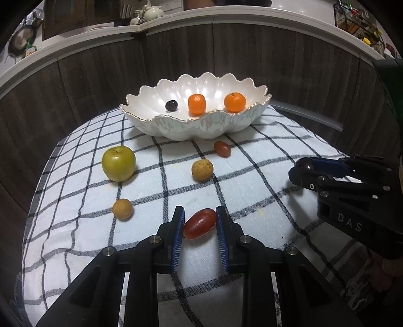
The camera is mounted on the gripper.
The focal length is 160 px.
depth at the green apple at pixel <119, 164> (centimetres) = 16.9
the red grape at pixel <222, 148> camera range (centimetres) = 21.1
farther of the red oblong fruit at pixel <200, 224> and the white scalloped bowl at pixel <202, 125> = white scalloped bowl
